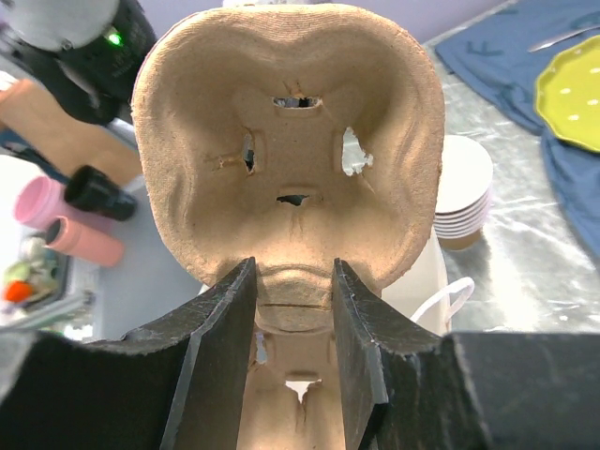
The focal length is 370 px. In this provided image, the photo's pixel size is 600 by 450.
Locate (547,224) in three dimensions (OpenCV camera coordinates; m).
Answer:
(0.310, 0.002, 0.471)

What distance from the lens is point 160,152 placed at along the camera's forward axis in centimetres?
12.9

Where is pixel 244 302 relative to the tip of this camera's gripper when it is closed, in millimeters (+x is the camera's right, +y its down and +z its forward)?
(-14, 6, -33)

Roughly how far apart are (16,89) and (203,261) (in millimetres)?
785

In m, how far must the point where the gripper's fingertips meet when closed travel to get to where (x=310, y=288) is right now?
0.01

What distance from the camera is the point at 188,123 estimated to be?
0.438 ft

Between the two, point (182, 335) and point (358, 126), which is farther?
point (358, 126)

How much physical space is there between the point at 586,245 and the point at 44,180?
924 mm

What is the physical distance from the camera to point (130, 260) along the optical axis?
2.525 feet

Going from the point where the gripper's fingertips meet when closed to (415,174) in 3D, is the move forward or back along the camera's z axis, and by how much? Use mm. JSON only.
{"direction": "back", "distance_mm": 21}

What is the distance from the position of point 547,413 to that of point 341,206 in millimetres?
138

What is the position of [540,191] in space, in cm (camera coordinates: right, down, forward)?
(31.3, -4.2, 49.0)

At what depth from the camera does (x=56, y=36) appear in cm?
17.6

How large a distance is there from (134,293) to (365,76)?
0.72 meters

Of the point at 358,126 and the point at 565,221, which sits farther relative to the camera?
the point at 565,221

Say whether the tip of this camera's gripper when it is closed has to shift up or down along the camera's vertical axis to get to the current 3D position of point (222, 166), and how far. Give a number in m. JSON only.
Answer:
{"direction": "up", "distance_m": 0.042}

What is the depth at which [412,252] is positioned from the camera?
14.0 centimetres

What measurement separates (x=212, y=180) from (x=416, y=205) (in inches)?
3.10

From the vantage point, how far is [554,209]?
0.47 meters

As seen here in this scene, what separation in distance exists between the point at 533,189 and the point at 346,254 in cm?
45.3

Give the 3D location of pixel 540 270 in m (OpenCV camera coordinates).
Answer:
(0.290, 0.059, 0.455)

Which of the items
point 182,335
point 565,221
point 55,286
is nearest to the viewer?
point 182,335

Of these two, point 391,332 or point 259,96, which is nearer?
point 391,332

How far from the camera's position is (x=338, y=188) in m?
0.17

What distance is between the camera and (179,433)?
0.07m

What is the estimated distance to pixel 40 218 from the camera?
2.282 feet

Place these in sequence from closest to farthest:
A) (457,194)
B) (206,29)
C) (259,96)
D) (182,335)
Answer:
(182,335) < (206,29) < (259,96) < (457,194)
